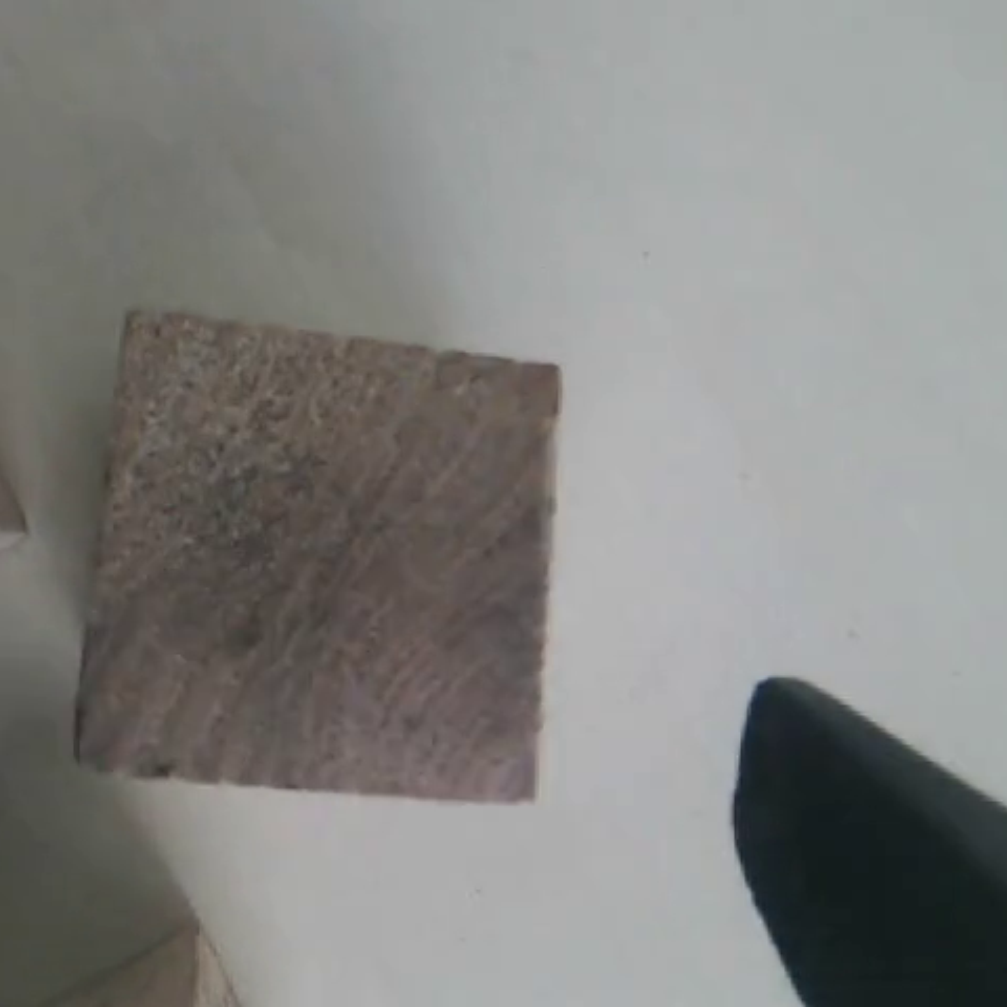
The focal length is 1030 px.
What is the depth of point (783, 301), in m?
0.173
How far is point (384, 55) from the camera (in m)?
0.168
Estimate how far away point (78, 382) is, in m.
0.157
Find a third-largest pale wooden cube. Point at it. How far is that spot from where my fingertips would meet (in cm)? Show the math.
Where the fingertips would meet: pixel (357, 736), depth ~ 12.0 cm
Third-largest pale wooden cube: pixel (326, 554), depth ~ 11.3 cm
Forward = object depth - fingertip depth = 11.3 - 12.0 = -0.7 cm
Right of the fingertips ~ -0.3 cm
Down from the fingertips ~ -2.2 cm
Total distance = sqrt(forward**2 + right**2 + down**2) = sqrt((-0.7)**2 + (-0.3)**2 + (-2.2)**2) = 2.3 cm
